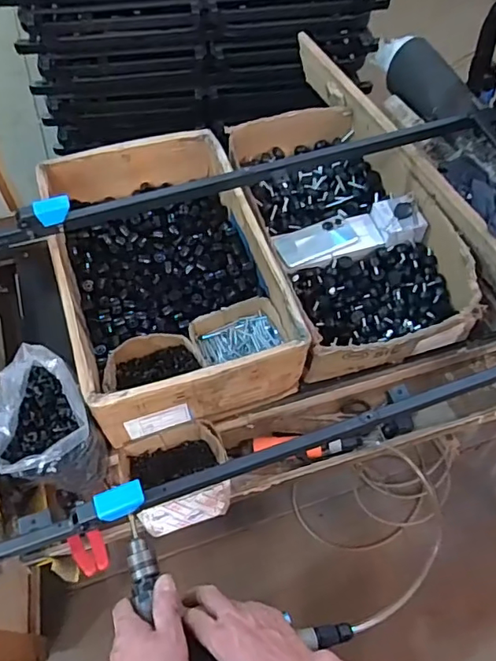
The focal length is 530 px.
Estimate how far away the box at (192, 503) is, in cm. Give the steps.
Edge pixels: (120, 479), (221, 443)
Real span ~ 16.9 cm
Span in the image = sqrt((221 - 120)**2 + (479 - 443)**2) = 107 px
Depth = focal length * real span / span in the image = 530 * 16.9 / 107 = 83.7 cm
